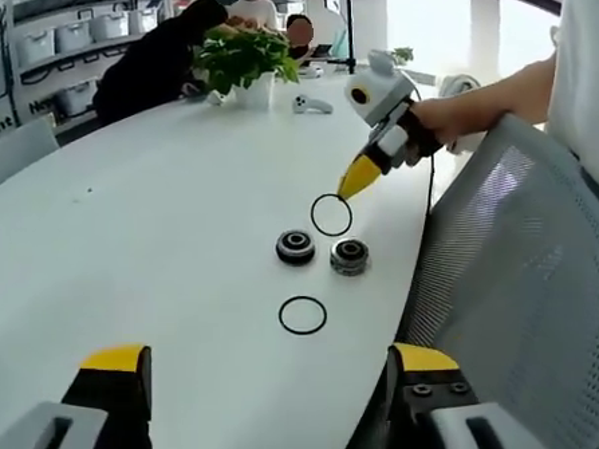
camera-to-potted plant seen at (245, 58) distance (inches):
30.5
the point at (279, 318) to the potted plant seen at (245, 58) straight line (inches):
32.2
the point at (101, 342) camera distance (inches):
8.2
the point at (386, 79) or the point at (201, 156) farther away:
point at (201, 156)
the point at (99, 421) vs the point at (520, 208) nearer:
point at (99, 421)
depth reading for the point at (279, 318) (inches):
9.8
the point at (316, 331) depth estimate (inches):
9.4
